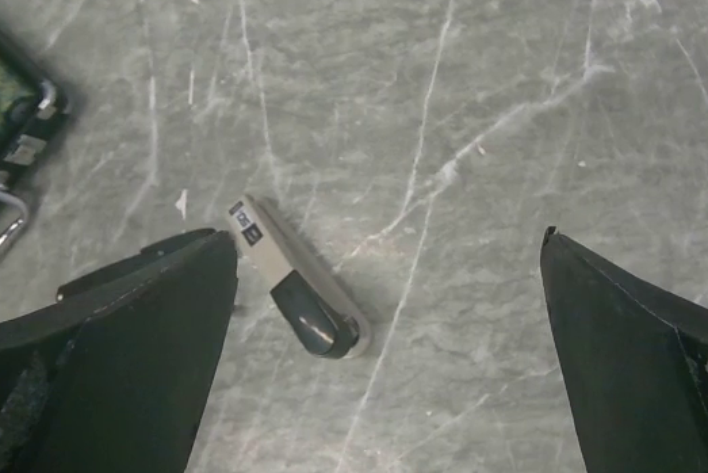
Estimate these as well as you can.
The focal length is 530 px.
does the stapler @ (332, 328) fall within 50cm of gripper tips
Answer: yes
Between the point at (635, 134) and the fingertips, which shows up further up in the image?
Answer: the point at (635, 134)
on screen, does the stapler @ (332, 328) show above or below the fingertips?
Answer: below
